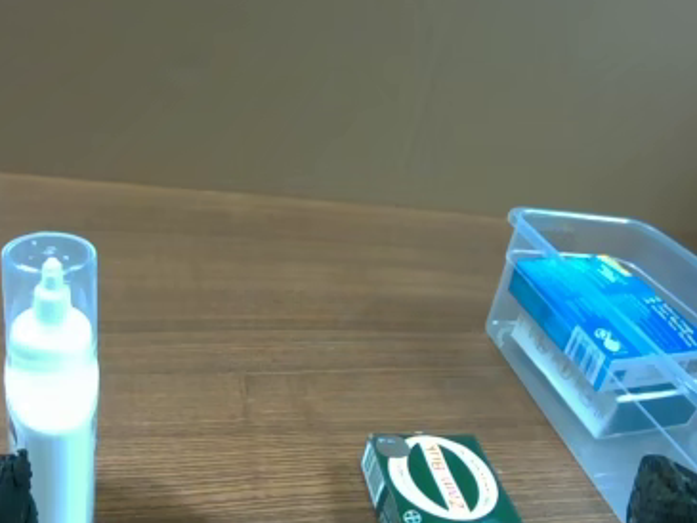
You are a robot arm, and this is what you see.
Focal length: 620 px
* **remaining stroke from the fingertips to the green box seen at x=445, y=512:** 137 millimeters
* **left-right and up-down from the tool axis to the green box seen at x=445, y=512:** right 51 millimeters, then down 157 millimeters
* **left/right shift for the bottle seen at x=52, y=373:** left 91 millimeters
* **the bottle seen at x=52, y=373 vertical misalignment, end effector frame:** down 46 millimeters
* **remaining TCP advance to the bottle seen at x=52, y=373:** 93 millimeters
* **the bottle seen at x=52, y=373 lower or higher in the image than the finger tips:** higher
